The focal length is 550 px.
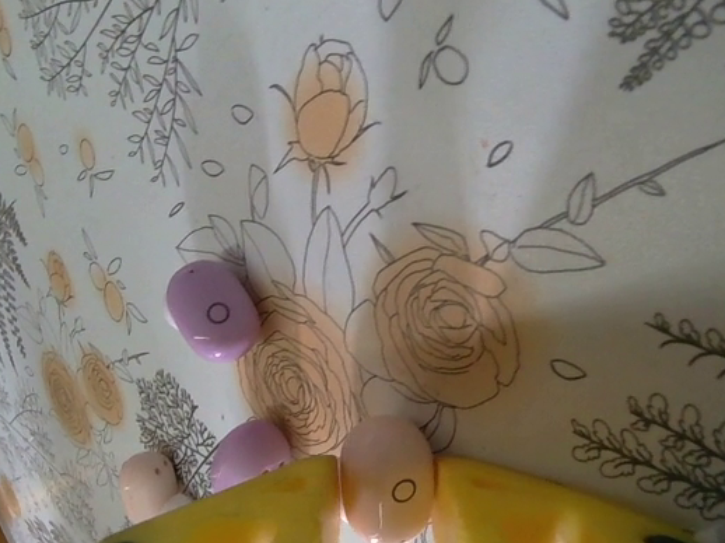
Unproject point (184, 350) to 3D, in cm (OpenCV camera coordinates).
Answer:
(-4.6, 2.0, 14.2)

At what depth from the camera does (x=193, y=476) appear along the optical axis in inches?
6.18

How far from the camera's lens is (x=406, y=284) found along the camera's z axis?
8.7 centimetres

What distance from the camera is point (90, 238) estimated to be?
162 millimetres

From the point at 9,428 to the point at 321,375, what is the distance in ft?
0.869

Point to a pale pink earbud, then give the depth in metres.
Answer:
(386, 476), 0.083 metres

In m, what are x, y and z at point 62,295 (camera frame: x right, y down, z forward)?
(-0.103, 0.008, 0.189)

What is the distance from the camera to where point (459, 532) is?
0.068 metres

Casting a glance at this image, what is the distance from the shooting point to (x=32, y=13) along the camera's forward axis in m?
0.149

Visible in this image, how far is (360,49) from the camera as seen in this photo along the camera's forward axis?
0.081m

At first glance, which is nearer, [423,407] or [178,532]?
[178,532]

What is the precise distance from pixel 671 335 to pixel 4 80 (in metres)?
0.198

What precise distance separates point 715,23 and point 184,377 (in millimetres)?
134

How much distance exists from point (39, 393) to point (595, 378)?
24.2 cm

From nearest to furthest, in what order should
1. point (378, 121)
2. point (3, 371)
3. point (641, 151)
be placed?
point (641, 151)
point (378, 121)
point (3, 371)

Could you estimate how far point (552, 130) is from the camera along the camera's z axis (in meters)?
0.065

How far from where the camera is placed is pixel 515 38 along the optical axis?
0.065 meters

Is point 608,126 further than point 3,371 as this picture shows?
No
